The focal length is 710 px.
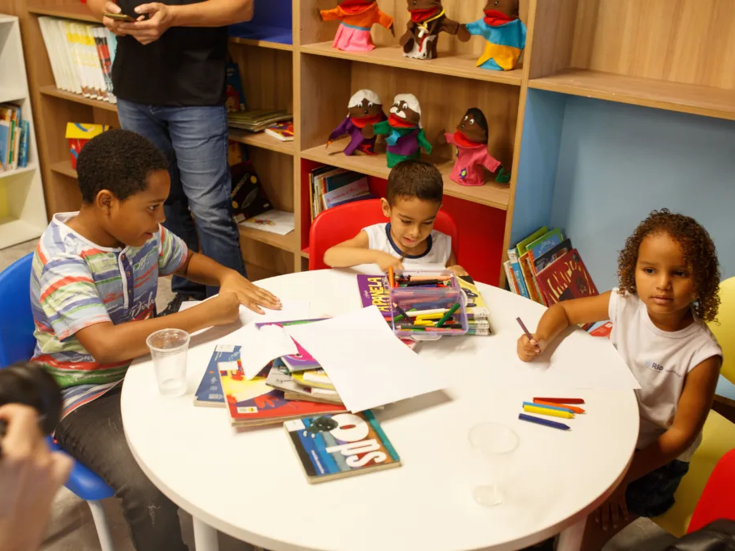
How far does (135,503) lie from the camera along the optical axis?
4.54ft

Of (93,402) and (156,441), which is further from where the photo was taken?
(93,402)

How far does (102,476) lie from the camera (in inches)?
54.9

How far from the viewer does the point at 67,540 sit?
1.86 metres

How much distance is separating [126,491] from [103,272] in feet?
1.51

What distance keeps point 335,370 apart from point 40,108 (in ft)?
9.37

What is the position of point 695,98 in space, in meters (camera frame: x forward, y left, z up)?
(1.85, -0.84, 0.45)

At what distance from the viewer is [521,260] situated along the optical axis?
7.34ft

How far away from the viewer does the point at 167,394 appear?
1.27m

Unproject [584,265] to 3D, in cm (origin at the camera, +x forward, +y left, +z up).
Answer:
(243, -73, 3)

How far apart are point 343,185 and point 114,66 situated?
37.5 inches

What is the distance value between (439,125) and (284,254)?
1.04 m

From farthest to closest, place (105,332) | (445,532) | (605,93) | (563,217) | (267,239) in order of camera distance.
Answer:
(267,239), (563,217), (605,93), (105,332), (445,532)

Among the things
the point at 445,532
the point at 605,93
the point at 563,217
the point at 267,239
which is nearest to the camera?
the point at 445,532

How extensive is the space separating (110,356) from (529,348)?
2.71 ft

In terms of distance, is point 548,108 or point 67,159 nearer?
point 548,108

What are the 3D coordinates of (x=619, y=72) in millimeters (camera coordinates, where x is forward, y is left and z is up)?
(2152, -753, 609)

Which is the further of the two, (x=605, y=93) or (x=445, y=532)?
(x=605, y=93)

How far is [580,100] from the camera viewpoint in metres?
2.25

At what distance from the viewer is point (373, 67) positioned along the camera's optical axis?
2642 mm

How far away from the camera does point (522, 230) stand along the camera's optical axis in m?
2.30

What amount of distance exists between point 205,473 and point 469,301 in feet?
2.34

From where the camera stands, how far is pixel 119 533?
1891 mm
